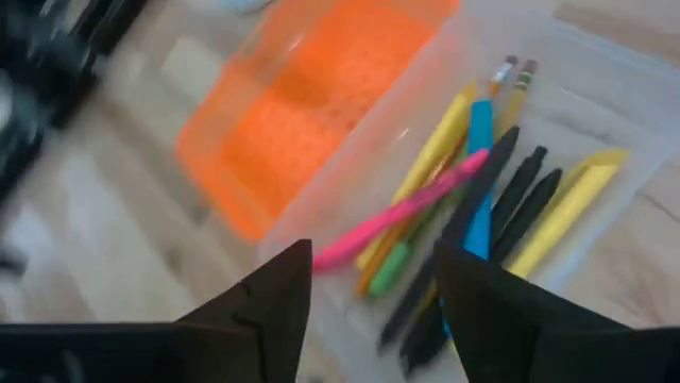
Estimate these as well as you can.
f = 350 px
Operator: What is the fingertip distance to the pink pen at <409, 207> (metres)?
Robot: About 0.10 m
